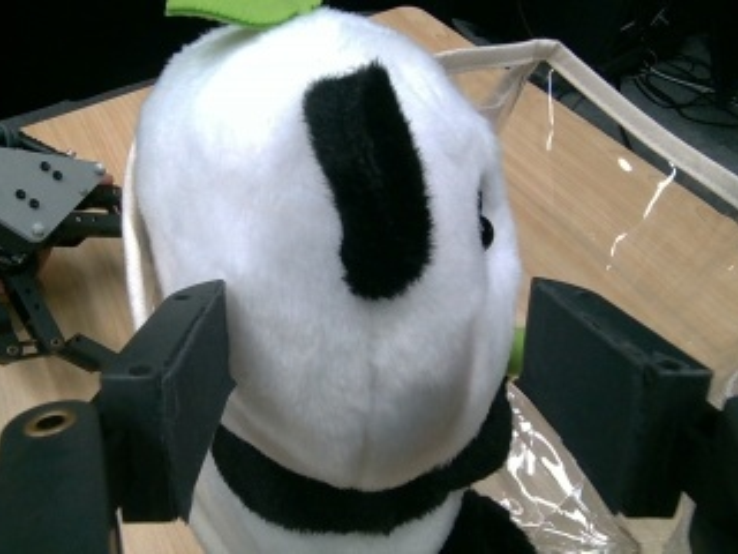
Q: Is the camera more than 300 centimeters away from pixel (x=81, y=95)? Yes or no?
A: no
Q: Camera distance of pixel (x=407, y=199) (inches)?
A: 3.2 inches
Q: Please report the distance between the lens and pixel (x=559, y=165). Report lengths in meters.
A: 0.461 meters
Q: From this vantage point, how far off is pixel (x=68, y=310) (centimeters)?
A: 33.9 centimeters
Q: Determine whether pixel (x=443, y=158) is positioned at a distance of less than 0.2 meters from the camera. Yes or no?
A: yes
